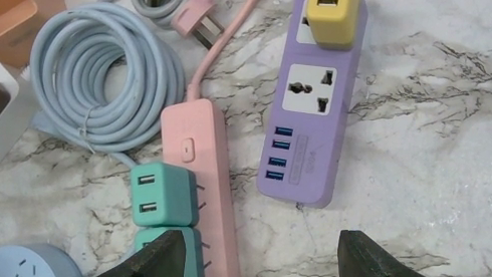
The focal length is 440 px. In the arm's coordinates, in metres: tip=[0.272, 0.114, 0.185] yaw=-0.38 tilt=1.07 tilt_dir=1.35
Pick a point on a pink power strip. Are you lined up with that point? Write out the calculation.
Pink power strip: pixel (192, 119)
Spot straight below the gripper: (339, 249)
Error right in the picture: about -0.102 m
Error up in the picture: about 0.097 m
Picture right, in the arm's axes = (cos(yaw), sin(yaw)) = (cos(-0.38), sin(-0.38)) = (0.929, -0.371)
Picture up, in the arm's axes = (-sin(yaw), cos(yaw)) = (0.371, 0.929)
Move = error right * picture right + error up * picture up = -0.102 * (0.929, -0.371) + 0.097 * (0.371, 0.929) = (-0.059, 0.128) m
Goal = tip + move = (0.272, 0.114) + (-0.059, 0.128) = (0.213, 0.242) m
Length of the move = sqrt((-0.059)^2 + 0.128^2) = 0.141 m
Lined up (within 0.02 m)? 0.141 >= 0.02, so no
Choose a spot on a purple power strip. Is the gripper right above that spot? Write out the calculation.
Purple power strip: pixel (304, 134)
Spot straight below the gripper: (339, 249)
Error right in the picture: about -0.016 m
Error up in the picture: about 0.078 m
Picture right, in the arm's axes = (cos(yaw), sin(yaw)) = (cos(-0.38), sin(-0.38)) = (0.929, -0.371)
Picture up, in the arm's axes = (-sin(yaw), cos(yaw)) = (0.371, 0.929)
Move = error right * picture right + error up * picture up = -0.016 * (0.929, -0.371) + 0.078 * (0.371, 0.929) = (0.014, 0.078) m
Goal = tip + move = (0.272, 0.114) + (0.014, 0.078) = (0.286, 0.192) m
Length of the move = sqrt(0.014^2 + 0.078^2) = 0.079 m
Lined up (within 0.02 m)? 0.079 >= 0.02, so no
